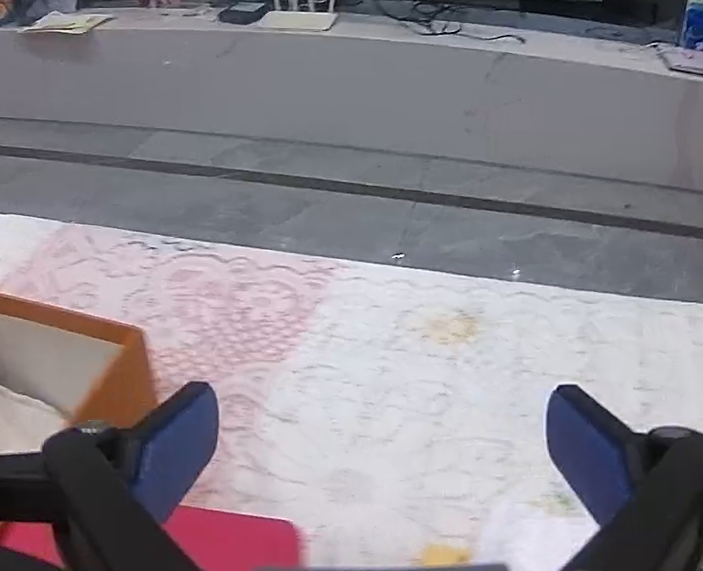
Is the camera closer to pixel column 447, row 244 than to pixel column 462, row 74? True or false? true
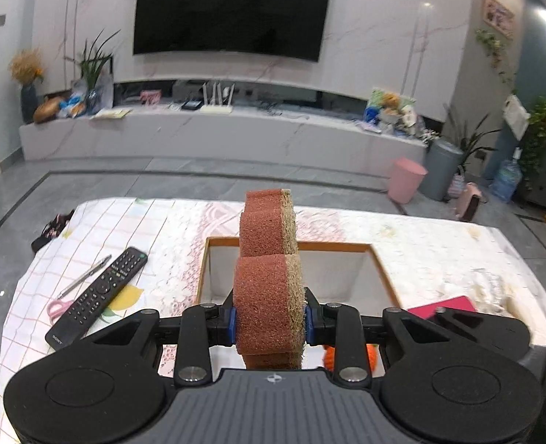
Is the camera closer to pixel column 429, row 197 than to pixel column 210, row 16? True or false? false
